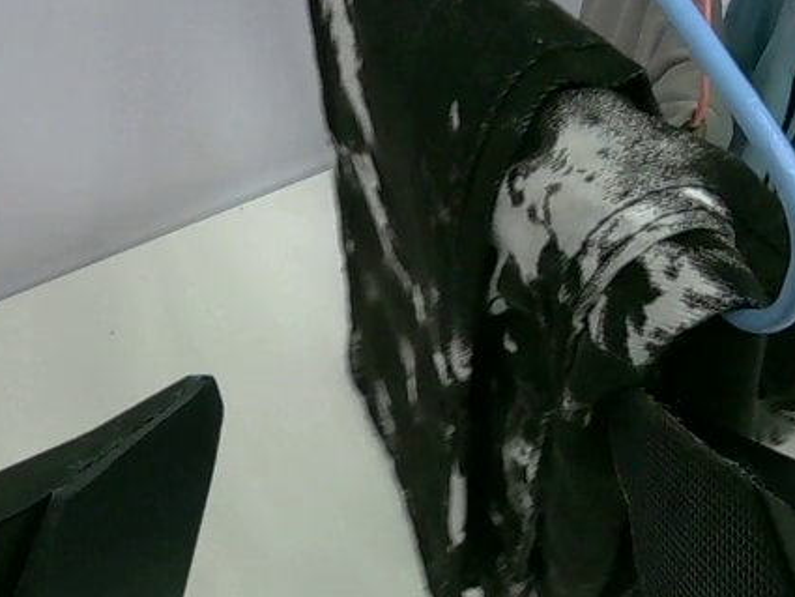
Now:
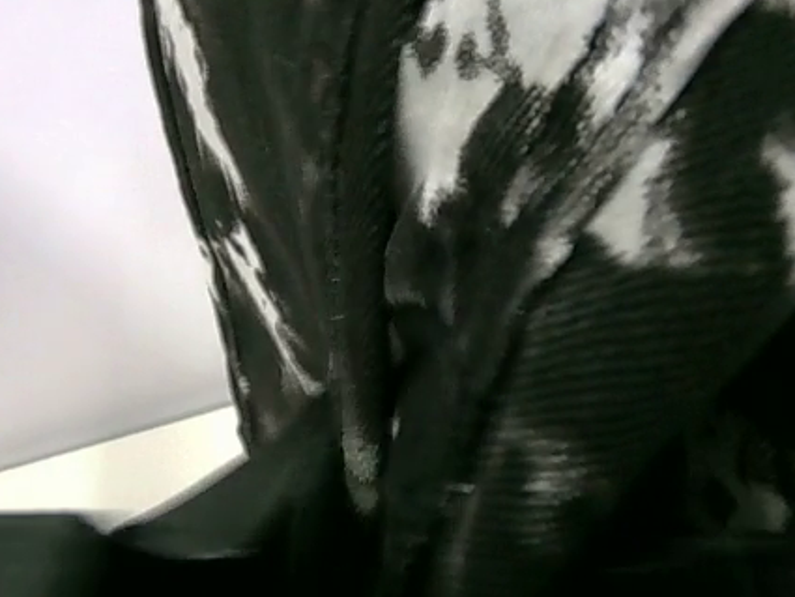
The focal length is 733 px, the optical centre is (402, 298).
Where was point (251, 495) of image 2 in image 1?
on the gripper
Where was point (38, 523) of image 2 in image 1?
on the gripper
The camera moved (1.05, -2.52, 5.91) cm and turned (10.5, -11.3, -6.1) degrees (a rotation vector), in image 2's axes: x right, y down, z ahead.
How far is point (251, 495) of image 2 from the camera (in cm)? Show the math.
In image 1: it moves with the camera, so can't triangulate
Estimated depth: about 7.9 cm
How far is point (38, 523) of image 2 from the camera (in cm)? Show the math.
In image 1: it moves with the camera, so can't triangulate
Estimated depth: about 3.5 cm
